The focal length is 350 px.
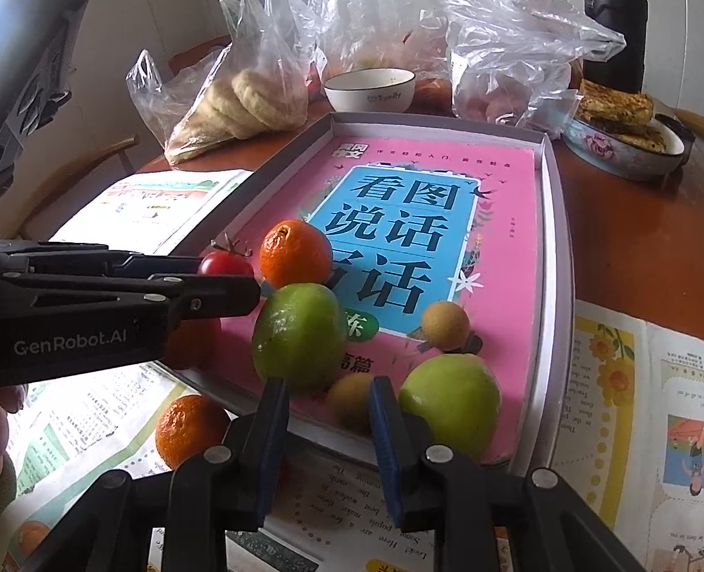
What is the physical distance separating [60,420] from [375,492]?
0.212 m

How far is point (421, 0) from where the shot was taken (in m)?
0.318

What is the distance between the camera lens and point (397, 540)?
4.60 inches

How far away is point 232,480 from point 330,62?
0.519 metres

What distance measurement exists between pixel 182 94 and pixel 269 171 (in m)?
0.228

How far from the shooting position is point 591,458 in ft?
0.407

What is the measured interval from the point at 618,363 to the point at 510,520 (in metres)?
0.144

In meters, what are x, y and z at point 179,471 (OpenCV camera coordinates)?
(-0.040, 0.043, 0.067)

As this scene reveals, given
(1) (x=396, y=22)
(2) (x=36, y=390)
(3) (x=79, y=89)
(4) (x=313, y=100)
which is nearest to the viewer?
(2) (x=36, y=390)

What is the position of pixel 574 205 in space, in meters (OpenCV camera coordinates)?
(0.192, -0.069, 0.254)

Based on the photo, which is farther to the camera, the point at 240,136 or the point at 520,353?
the point at 240,136

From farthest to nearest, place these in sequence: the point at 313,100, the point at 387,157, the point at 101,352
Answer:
the point at 313,100, the point at 387,157, the point at 101,352

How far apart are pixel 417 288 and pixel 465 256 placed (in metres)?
0.040

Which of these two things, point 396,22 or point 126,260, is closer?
point 126,260

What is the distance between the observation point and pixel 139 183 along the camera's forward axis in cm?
41.2

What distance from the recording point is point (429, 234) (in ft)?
0.751

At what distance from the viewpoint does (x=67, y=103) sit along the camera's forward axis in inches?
26.50

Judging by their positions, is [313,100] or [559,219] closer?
[559,219]

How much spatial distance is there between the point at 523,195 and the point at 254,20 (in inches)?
12.99

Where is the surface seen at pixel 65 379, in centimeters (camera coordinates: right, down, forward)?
(-21.1, 6.9, 19.1)

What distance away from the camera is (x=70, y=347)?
66 mm

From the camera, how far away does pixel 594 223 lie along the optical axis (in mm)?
237

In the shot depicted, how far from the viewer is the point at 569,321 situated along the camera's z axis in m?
0.132
